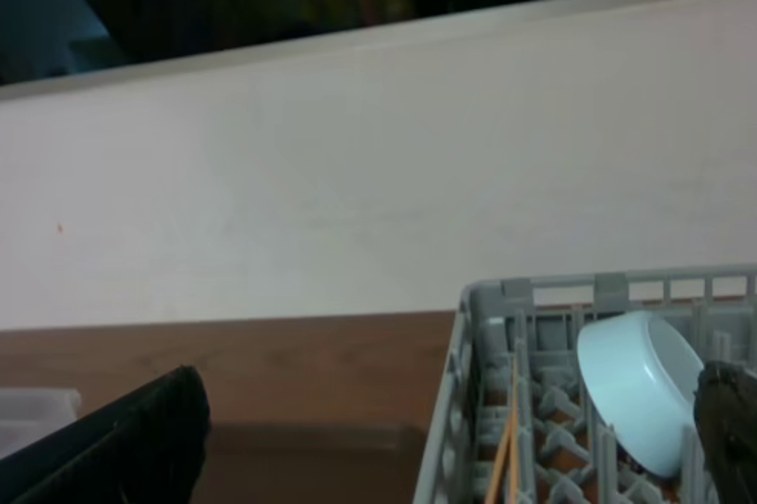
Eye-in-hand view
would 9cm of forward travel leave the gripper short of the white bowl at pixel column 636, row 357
yes
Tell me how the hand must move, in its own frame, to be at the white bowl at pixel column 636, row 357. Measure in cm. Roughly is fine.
right: 13cm, down: 15cm, forward: 20cm
